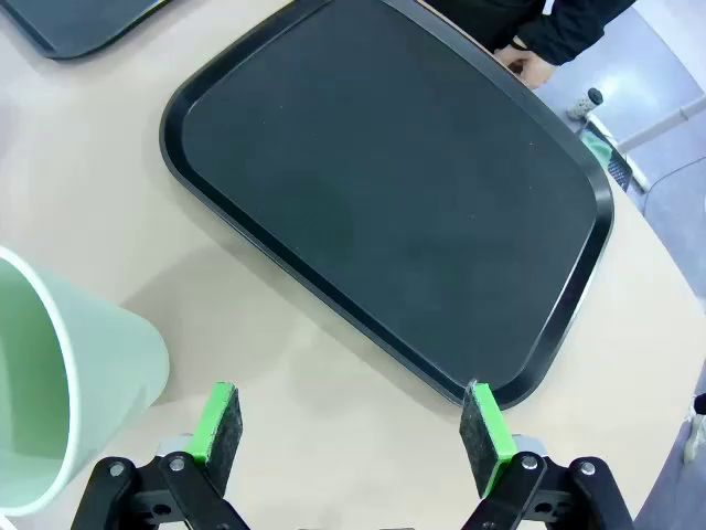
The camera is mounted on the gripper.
larger camera distance the spot at (228, 27) or the spot at (672, 353) ... the spot at (672, 353)
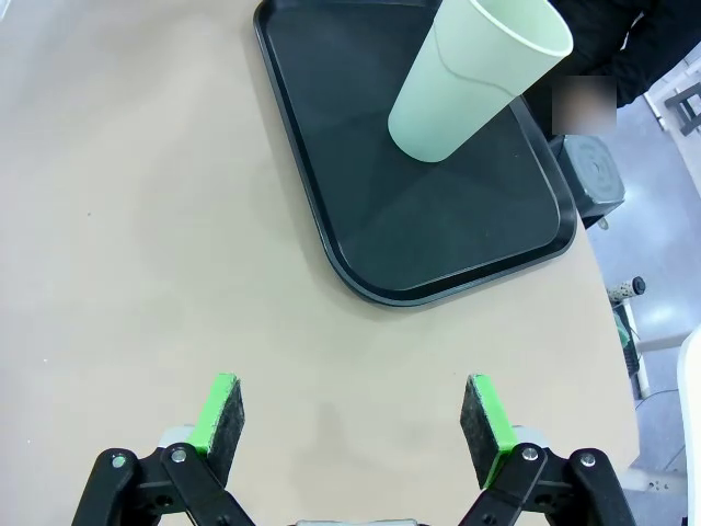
larger camera distance the spot at (269, 146) or the spot at (148, 378) ... the spot at (269, 146)
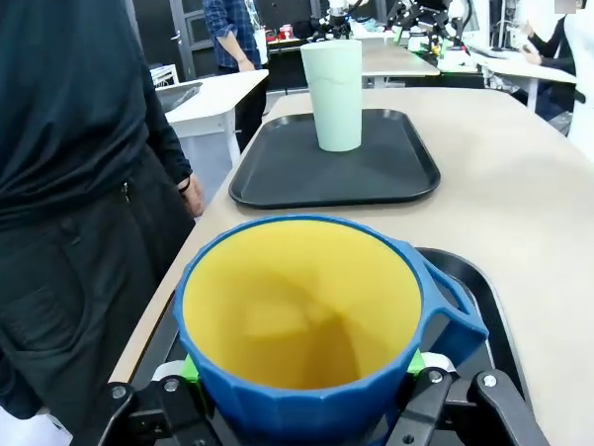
larger camera distance the spot at (112, 278) or the spot at (293, 263) ... the spot at (112, 278)
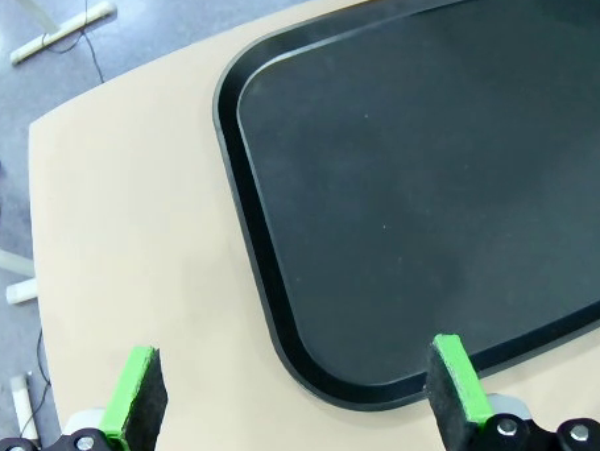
larger camera distance the spot at (404, 220) or the spot at (23, 166) ... the spot at (23, 166)
